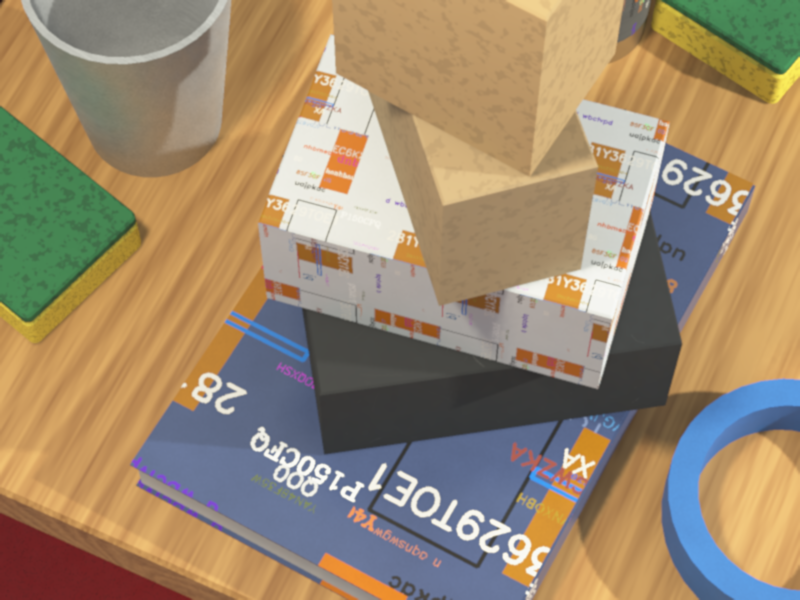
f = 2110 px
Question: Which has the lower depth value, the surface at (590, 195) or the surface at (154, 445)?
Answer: The surface at (590, 195)

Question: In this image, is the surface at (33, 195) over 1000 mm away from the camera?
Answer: No

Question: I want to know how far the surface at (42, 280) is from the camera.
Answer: ~848 mm

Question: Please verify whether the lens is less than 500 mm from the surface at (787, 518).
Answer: No

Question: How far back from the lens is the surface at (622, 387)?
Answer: ~804 mm

